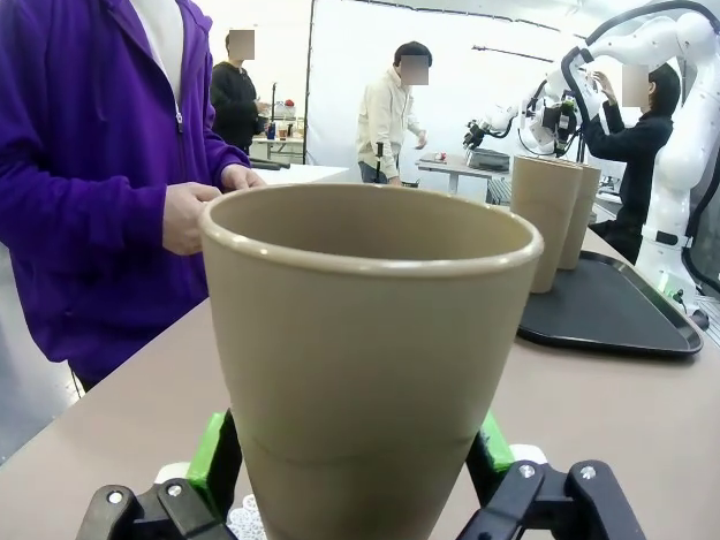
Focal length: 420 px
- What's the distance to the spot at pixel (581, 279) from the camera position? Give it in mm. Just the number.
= 541
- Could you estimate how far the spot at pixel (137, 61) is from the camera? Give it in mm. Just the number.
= 449
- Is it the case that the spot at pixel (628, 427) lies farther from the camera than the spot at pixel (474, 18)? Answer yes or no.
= no
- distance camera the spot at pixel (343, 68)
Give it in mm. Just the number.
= 3140
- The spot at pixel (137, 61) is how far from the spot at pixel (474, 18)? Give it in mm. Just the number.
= 3294
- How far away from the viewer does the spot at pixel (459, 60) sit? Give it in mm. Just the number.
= 2996
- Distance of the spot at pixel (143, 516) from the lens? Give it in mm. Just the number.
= 83
